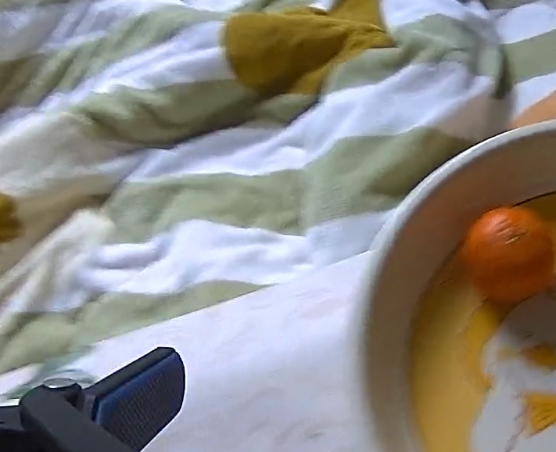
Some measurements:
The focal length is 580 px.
Of the two, point column 365, row 360 and point column 249, row 116, the farther is point column 249, row 116.
The range from the camera to point column 34, row 239 is fifty-five centimetres.
Straight-line distance, point column 34, row 239 to point column 130, row 230: eleven centimetres.
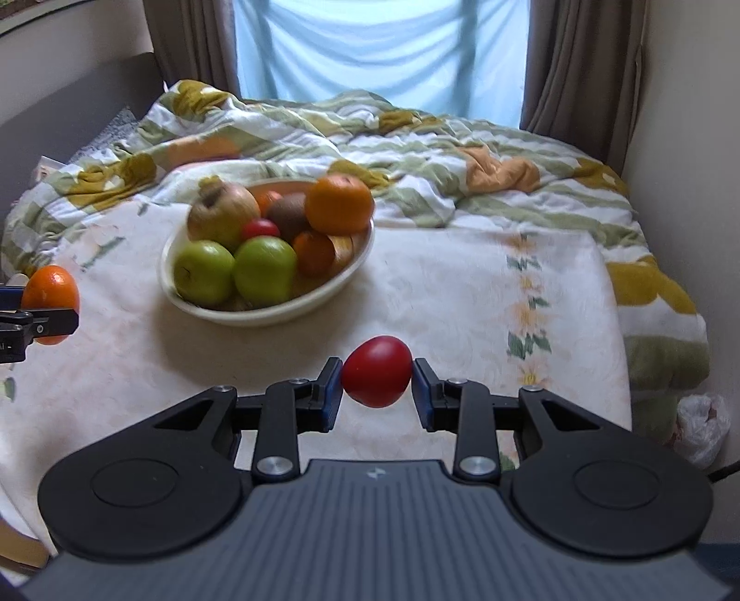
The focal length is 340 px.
Of the two, point column 158, row 307 and point column 101, row 236, the farther is point column 101, row 236.
The range from the camera to point column 548, row 276 is twenty-nine centimetres.
Straight-line distance, point column 101, row 236 to point column 609, row 162: one hundred forty-seven centimetres.
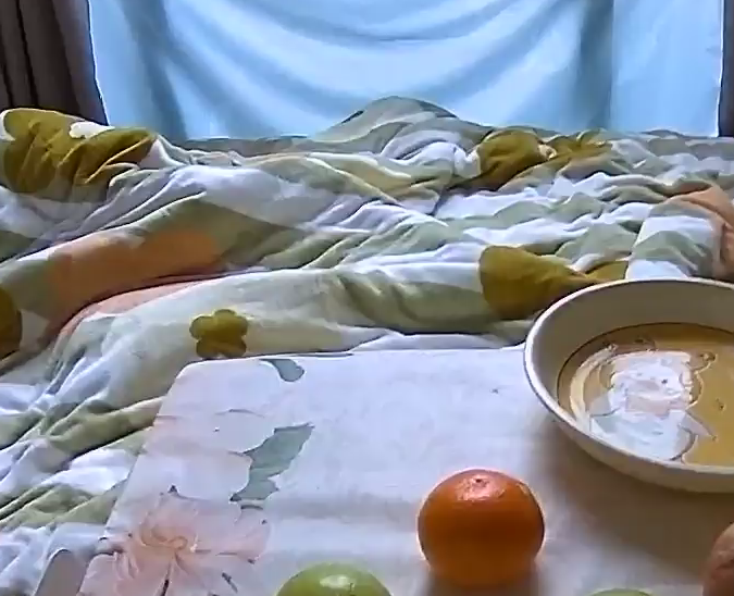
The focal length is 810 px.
Of the two, point column 134, row 153 and point column 428, row 372, the farther is point column 134, row 153.
The range from the camera to point column 584, row 223 is one hundred seven centimetres.
Straight-line distance, point column 584, row 223 to point column 562, row 322: sixty-two centimetres.
